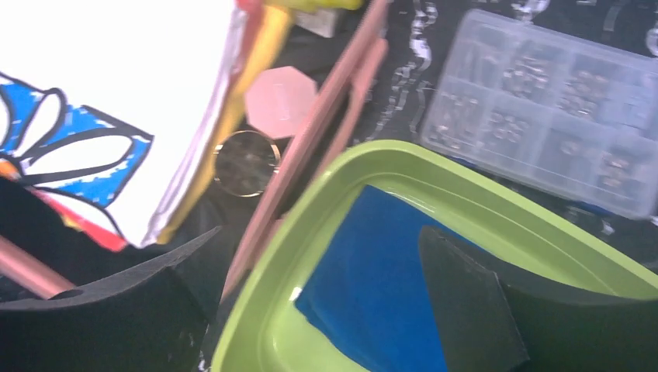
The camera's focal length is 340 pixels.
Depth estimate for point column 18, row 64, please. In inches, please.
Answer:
11.3in.
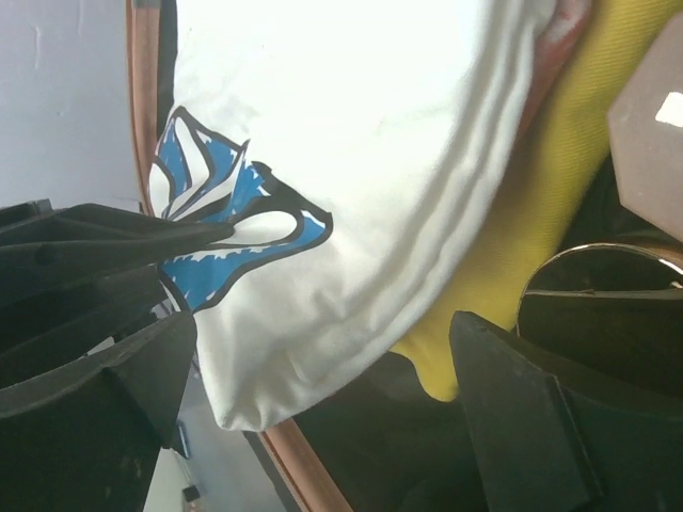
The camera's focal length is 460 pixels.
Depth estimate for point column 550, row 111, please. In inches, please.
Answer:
6.2in.
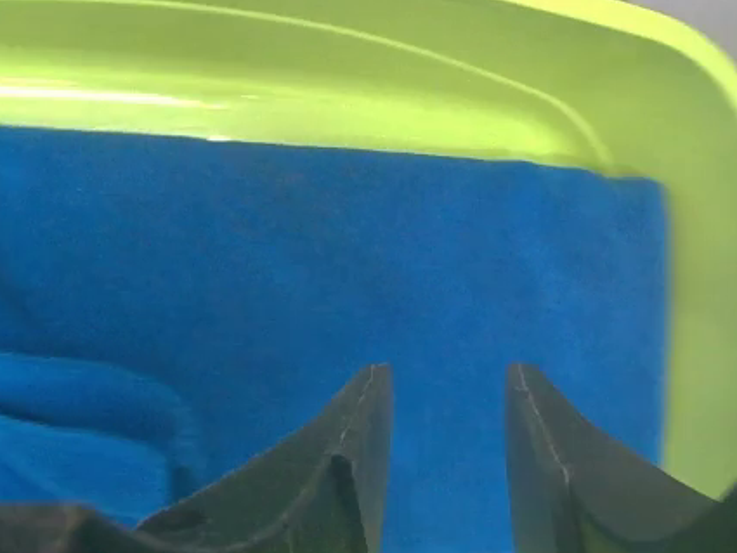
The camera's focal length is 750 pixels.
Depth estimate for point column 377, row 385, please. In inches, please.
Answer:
5.1in.
